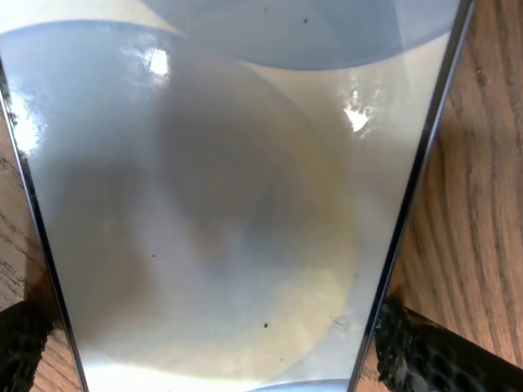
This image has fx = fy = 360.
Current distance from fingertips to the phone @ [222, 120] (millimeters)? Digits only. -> 55
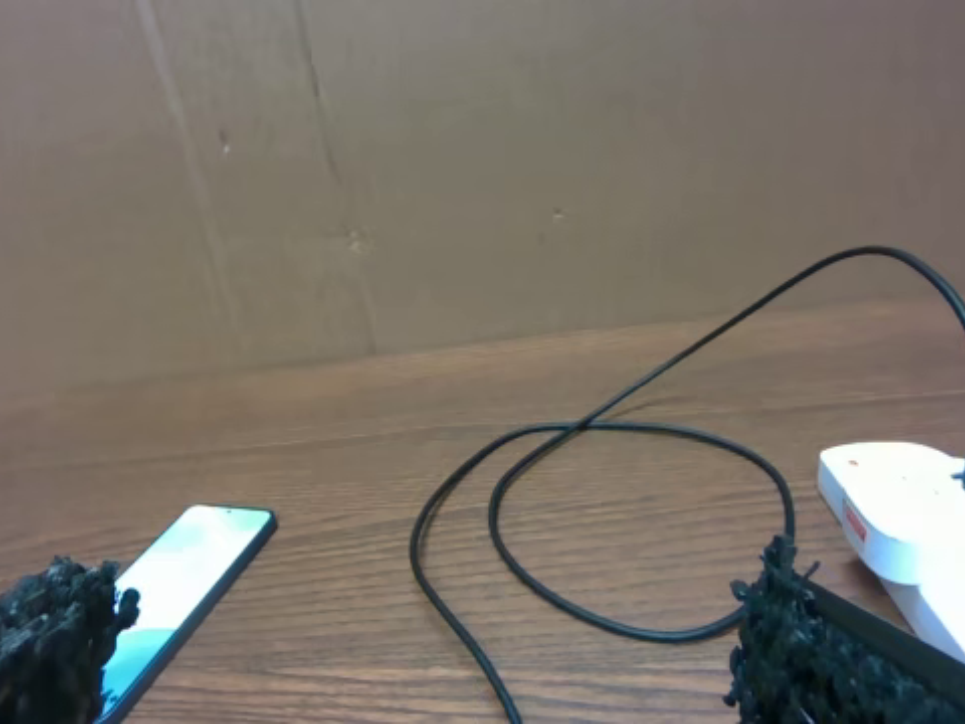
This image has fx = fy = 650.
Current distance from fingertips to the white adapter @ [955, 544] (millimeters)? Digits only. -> 273
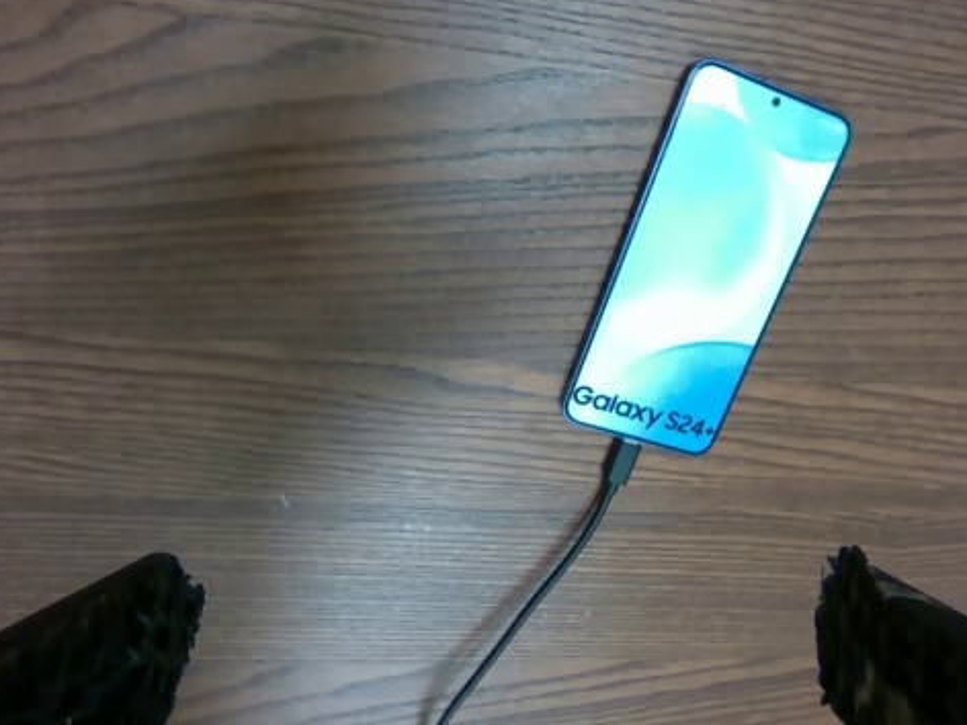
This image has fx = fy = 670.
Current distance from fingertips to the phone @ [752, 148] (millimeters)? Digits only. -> 237
